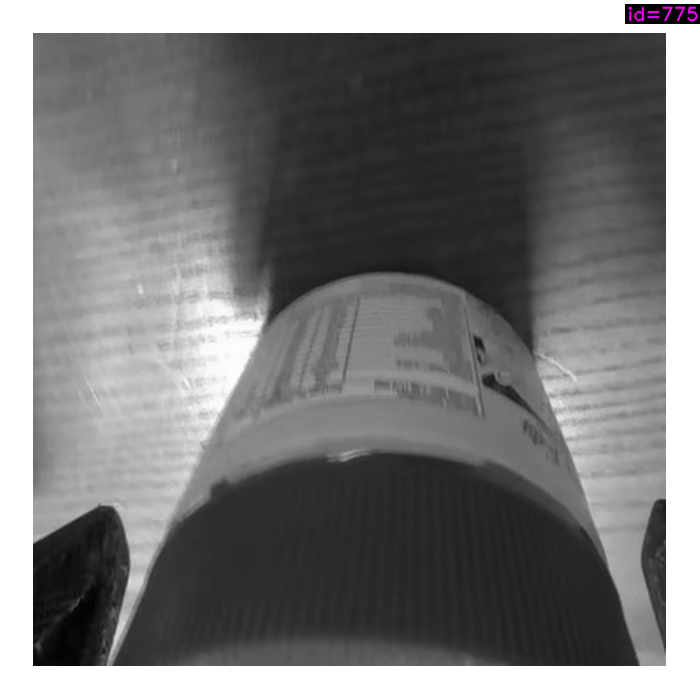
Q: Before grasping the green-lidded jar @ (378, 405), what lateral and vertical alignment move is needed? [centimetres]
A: 0.1 cm right and 3.1 cm up.
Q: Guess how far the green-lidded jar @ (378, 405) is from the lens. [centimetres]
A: That's 7.8 cm.
